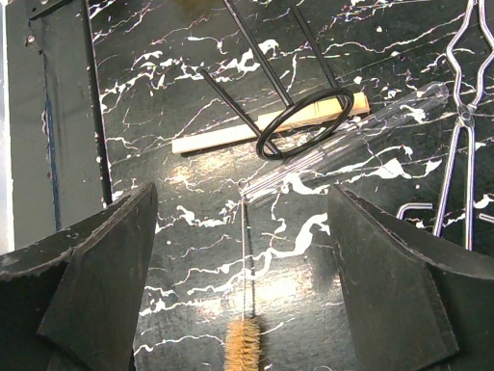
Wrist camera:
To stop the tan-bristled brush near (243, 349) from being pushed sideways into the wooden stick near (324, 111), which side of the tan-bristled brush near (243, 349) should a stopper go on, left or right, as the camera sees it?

Right.

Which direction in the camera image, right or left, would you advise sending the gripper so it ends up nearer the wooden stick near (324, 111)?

Right.

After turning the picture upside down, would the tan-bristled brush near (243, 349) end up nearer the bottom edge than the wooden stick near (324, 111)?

No.

